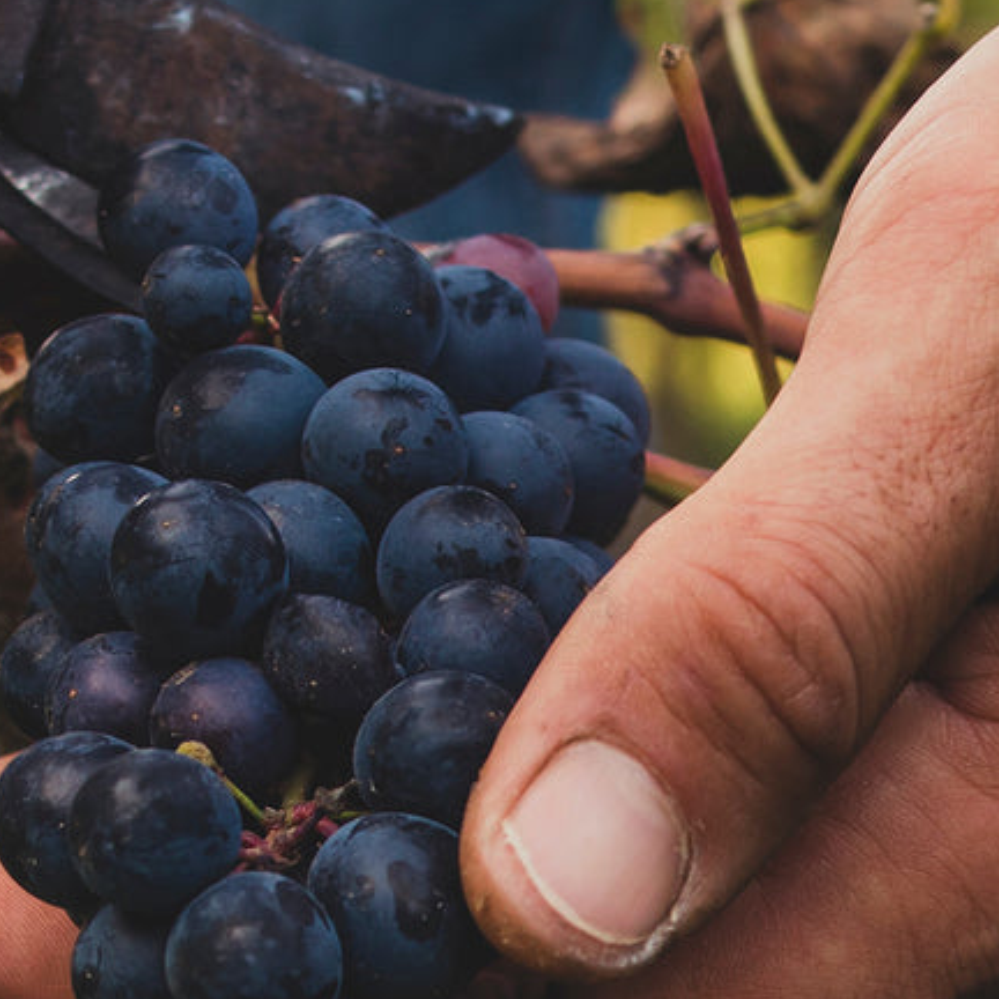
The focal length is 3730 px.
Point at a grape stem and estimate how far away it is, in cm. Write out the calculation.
Pixel: (720, 206)
Opposite edges: (676, 47), (773, 398)
Apparent size = sqrt((773 - 676)**2 + (398 - 47)**2) = 364 px
Actual size ~ 4.2 cm
Depth = focal length * actual size / apparent size = 3730 * 4.2 / 364 = 43.0 cm
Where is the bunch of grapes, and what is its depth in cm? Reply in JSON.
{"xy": [287, 613], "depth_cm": 39.4}
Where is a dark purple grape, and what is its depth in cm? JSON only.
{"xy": [398, 909], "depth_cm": 37.8}
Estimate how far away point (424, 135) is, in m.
0.448
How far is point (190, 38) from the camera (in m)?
0.440
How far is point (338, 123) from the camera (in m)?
0.443
